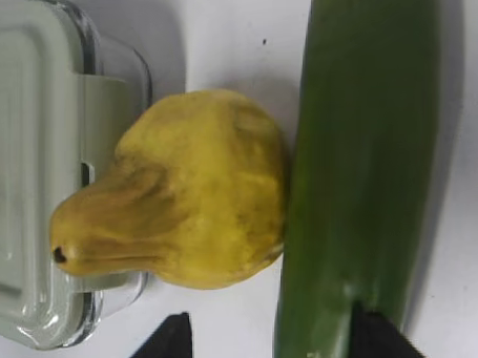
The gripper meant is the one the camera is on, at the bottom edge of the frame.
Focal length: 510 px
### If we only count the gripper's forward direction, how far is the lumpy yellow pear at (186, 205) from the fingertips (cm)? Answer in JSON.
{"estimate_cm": 5.2}

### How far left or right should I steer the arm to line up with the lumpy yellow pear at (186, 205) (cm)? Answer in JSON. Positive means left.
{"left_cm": 2.5}

